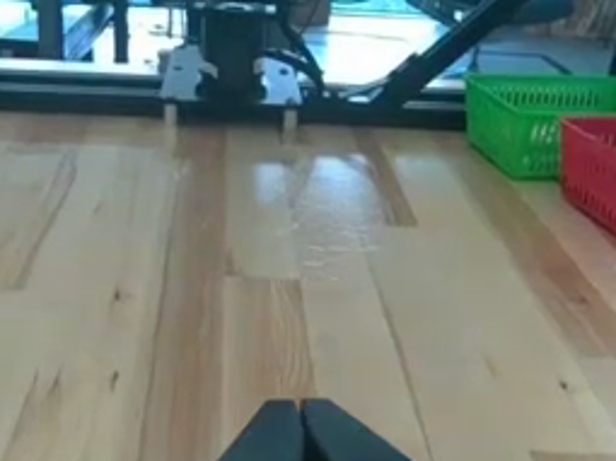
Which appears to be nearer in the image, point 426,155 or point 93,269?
point 93,269

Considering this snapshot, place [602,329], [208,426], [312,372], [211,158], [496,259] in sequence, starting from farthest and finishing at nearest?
1. [211,158]
2. [496,259]
3. [602,329]
4. [312,372]
5. [208,426]

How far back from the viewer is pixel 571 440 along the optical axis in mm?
348

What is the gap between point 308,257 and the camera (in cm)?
48.9

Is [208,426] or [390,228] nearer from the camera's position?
[208,426]

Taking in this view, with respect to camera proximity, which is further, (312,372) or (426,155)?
(426,155)

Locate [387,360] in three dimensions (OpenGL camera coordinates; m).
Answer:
(0.039, -0.066, -0.392)

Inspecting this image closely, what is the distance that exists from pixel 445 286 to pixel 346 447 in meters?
0.392

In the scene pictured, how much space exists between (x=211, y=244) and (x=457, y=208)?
19.1cm

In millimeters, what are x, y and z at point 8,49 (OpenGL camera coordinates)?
(-979, 589, -2523)

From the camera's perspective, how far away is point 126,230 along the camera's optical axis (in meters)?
0.500

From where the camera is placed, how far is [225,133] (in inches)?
27.36

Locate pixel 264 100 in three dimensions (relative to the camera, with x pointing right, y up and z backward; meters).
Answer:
(-0.041, 0.117, -0.722)

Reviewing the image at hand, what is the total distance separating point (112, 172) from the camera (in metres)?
0.590

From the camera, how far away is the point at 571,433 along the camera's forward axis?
0.353m

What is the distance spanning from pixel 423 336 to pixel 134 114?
1.344ft

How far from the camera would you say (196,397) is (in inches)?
13.74

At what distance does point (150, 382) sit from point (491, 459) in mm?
155

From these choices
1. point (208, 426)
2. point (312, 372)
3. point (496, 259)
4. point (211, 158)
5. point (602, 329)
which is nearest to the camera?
point (208, 426)

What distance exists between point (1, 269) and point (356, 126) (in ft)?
1.269

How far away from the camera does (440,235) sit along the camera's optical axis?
53.7 centimetres

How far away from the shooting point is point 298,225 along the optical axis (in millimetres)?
530

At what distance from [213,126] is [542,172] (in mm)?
281
